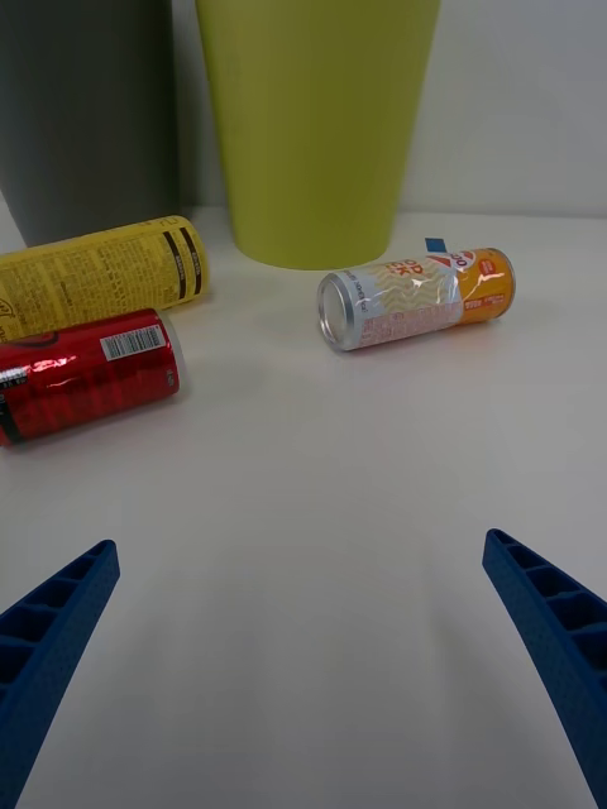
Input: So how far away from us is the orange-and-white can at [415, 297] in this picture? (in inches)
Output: 12.7
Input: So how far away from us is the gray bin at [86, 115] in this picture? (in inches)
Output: 14.8
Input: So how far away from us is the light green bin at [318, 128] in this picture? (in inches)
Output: 14.4
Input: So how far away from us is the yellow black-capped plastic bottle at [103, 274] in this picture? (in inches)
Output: 12.9
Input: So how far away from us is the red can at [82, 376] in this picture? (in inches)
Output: 10.0
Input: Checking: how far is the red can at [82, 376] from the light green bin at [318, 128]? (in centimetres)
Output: 25.4
